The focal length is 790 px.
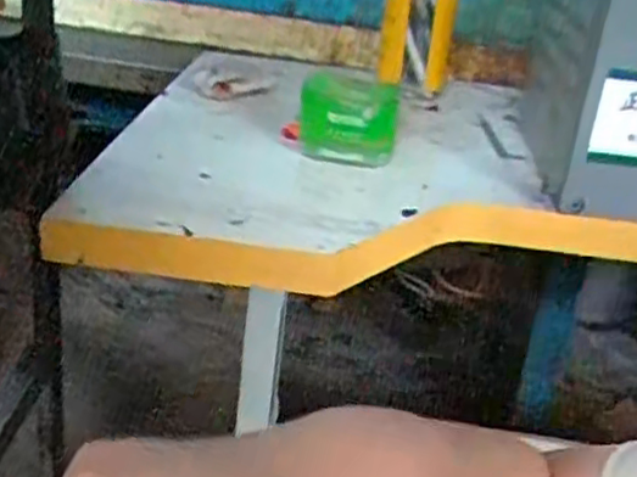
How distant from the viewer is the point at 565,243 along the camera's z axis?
0.695m

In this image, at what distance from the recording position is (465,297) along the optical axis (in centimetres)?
77.9

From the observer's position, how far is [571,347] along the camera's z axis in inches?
31.81

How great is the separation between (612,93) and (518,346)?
0.334 metres

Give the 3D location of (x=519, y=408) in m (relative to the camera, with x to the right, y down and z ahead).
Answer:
(0.232, 0.196, 0.905)

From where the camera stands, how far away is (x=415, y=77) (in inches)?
43.56

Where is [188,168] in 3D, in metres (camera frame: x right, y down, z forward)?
(-0.115, -0.062, 0.697)

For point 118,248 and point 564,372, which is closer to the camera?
point 118,248

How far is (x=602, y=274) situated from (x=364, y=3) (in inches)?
20.13

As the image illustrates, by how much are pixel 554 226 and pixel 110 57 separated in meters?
0.748

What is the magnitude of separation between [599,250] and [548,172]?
0.091 metres

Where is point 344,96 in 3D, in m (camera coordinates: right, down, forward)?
(0.023, -0.130, 0.722)

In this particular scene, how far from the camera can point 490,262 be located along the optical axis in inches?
28.61

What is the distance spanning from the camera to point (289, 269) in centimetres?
58.9

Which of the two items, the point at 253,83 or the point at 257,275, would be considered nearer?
the point at 257,275

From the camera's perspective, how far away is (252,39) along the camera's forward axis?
51.31 inches

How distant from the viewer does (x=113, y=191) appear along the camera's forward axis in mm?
651

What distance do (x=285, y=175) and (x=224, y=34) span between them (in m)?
0.689

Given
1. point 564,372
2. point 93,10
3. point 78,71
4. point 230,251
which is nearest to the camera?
point 230,251

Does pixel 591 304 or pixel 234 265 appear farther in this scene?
pixel 591 304

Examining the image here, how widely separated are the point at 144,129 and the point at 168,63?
18.33 inches

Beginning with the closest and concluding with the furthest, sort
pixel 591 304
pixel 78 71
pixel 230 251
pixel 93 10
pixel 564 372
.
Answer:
pixel 230 251
pixel 591 304
pixel 564 372
pixel 78 71
pixel 93 10

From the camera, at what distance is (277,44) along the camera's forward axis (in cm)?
129.3
